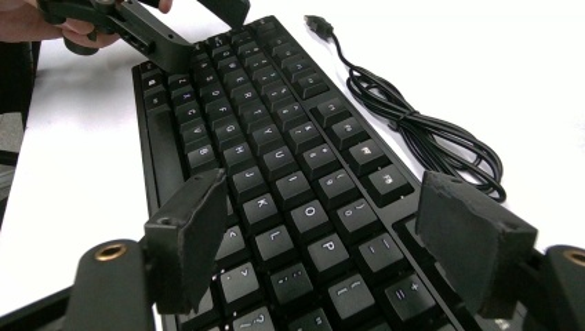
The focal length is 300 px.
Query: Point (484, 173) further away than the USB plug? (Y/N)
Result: N.
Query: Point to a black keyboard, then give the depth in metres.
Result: (276, 159), 0.158 m
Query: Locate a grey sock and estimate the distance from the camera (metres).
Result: No grey sock in view, so I can't say.
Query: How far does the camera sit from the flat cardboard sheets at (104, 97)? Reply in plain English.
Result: I can't find the flat cardboard sheets in this picture.
